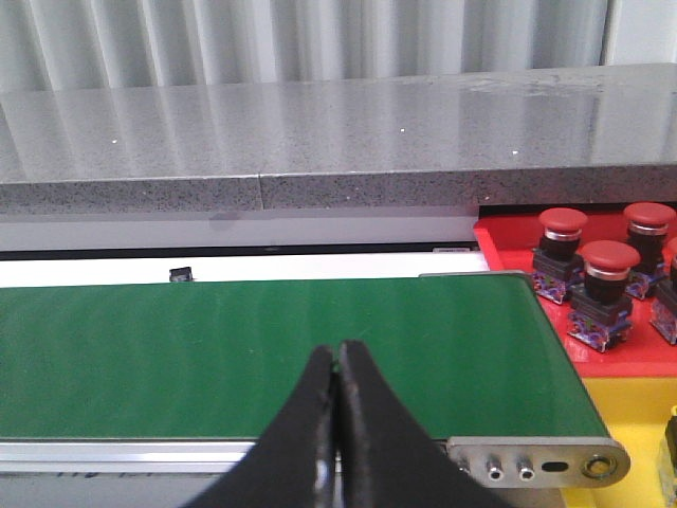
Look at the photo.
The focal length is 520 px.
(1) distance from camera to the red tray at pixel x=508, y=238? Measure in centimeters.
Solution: Somewhere near 54 centimetres.
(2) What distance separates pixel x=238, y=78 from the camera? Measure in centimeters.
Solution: Pixel x=238, y=78 sits about 101 centimetres away.
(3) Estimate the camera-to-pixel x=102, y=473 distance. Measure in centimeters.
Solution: I'd estimate 26 centimetres.
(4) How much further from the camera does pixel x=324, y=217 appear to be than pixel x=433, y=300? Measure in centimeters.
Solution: Pixel x=324, y=217 is farther by 21 centimetres.
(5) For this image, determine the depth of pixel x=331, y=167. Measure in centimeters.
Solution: That's 54 centimetres.
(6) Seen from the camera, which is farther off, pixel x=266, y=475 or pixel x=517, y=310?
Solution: That's pixel x=517, y=310.
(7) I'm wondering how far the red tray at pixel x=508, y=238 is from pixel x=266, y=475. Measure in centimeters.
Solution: About 51 centimetres.
